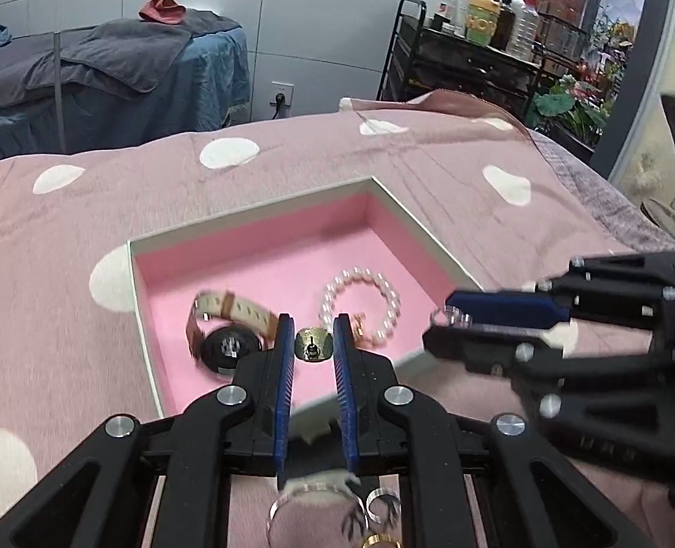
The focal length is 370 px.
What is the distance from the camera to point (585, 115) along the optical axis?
6.064 feet

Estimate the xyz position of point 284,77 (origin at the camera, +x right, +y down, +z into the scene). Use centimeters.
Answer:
(-19.5, -74.1, 124.0)

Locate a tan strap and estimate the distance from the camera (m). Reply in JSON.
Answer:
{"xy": [247, 313], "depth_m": 0.190}

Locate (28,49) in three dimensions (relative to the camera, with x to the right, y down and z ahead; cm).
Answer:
(-104.0, -72.5, 72.2)

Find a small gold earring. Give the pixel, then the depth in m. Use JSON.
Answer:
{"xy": [314, 344], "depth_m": 0.121}

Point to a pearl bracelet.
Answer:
(363, 302)

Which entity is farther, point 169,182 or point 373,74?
point 373,74

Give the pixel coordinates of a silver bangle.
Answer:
[313,531]

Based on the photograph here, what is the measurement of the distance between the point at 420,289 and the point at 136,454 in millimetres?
243

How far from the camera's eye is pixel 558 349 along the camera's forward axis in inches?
4.58

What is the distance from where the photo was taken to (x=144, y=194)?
313mm

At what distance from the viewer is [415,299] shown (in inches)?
10.80

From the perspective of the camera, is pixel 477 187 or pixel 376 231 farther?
pixel 477 187

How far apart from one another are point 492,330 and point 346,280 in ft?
0.49

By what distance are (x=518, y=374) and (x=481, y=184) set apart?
0.31m

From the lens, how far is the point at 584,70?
10.824 feet

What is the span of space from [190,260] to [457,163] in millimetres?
319

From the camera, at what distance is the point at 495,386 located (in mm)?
226

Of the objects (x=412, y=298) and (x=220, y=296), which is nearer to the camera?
(x=220, y=296)

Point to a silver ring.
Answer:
(381, 504)

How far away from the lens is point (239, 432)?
0.245 ft

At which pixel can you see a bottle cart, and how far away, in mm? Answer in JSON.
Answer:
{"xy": [467, 62], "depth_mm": 744}

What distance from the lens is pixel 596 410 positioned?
3.45 inches
